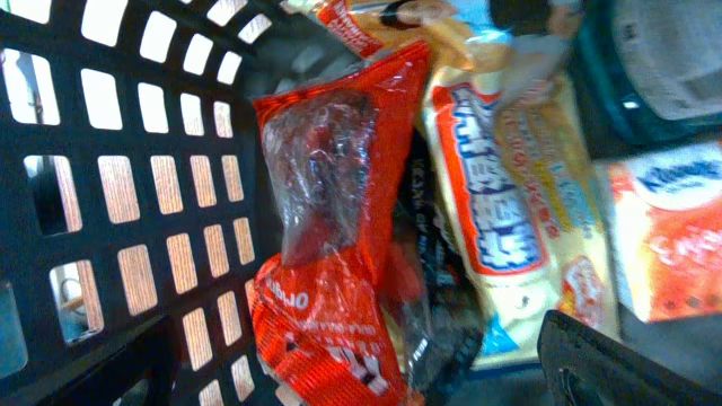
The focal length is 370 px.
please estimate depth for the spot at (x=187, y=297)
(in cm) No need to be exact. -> 16 cm
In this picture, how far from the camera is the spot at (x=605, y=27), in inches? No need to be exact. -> 5 in
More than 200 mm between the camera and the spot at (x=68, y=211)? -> no
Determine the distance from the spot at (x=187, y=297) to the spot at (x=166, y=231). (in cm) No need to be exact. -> 3 cm
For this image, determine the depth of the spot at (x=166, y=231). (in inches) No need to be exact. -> 6 in
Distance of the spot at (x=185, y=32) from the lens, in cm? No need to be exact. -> 16 cm
